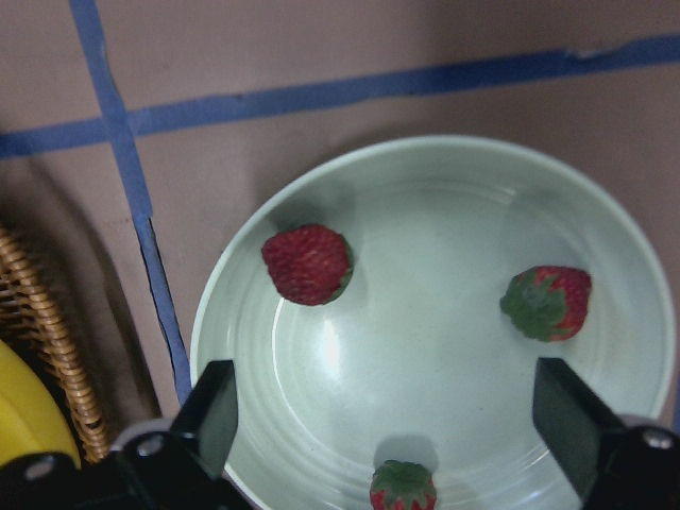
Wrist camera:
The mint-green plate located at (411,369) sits 7.3 centimeters from the gripper's fingertips.
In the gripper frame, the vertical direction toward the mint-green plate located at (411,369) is down.
